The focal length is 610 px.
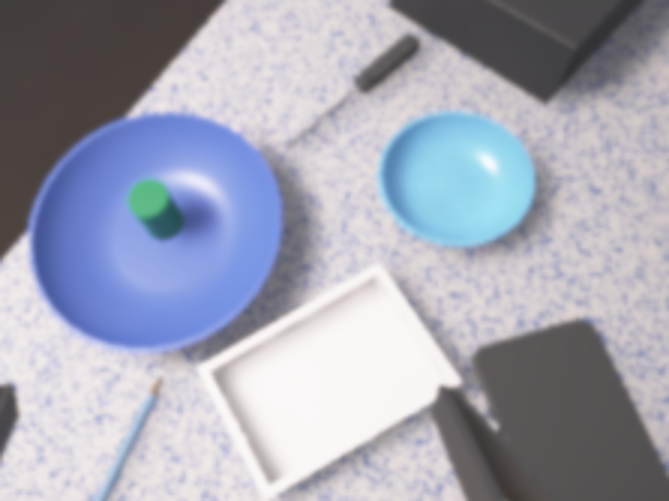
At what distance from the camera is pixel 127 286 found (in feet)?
1.336

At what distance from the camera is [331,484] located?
0.368 meters

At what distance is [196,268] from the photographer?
41.2cm

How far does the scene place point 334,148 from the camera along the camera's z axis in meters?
0.449

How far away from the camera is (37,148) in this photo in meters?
0.758

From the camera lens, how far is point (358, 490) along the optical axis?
36.8 centimetres

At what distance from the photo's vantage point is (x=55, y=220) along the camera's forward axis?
40.3 cm

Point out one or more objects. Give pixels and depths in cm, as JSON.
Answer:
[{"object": "cylinder", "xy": [154, 208], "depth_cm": 38.1}, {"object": "phone", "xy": [598, 463], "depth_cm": 36.7}, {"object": "bowl", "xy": [142, 271], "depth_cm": 41.1}, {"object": "tray", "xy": [325, 379], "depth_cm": 38.7}, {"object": "pen", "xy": [103, 493], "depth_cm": 35.7}]
